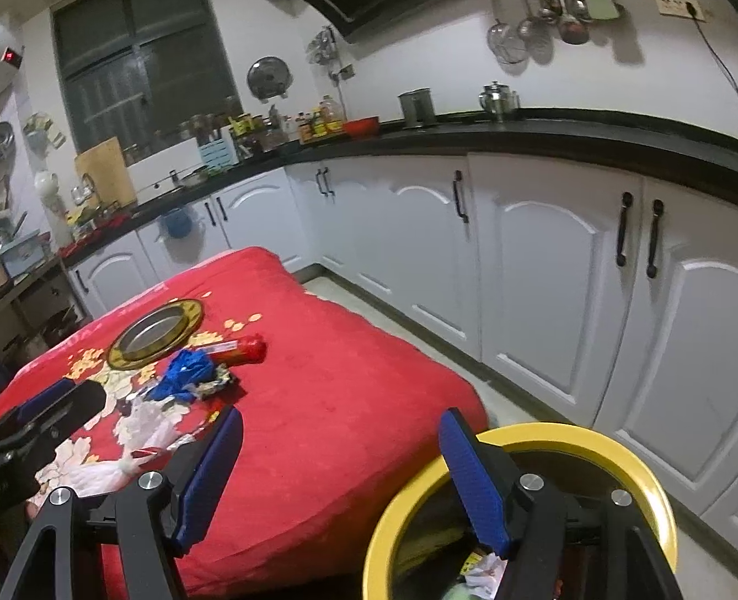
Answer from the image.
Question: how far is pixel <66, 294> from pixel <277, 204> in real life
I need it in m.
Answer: Around 1.217 metres, point to point.

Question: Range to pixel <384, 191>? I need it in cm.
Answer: It's roughly 103.3 centimetres from the lens.

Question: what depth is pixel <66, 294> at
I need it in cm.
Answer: Roughly 117.5 centimetres.

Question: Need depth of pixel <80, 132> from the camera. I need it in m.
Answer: Depth: 1.452 metres.

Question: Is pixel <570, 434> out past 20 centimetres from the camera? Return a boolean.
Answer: true

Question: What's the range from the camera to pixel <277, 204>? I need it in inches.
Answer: 66.4 inches from the camera.

